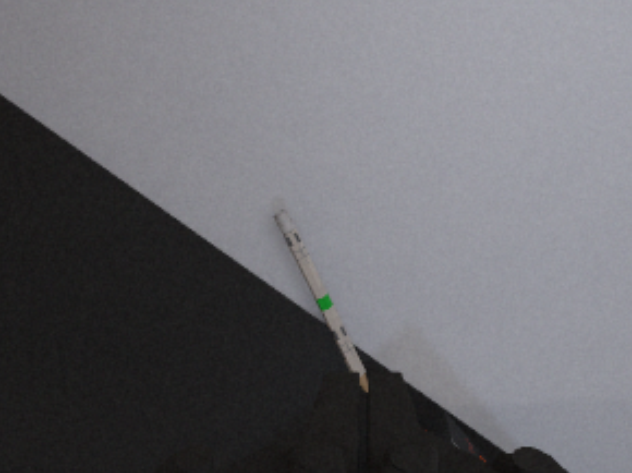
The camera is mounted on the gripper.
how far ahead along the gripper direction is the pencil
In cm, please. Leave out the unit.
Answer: 26.6
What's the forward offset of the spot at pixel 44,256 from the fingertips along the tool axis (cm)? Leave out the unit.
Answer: 27.2
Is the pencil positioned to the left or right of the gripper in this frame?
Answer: left
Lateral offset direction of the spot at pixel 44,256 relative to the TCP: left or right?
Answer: left
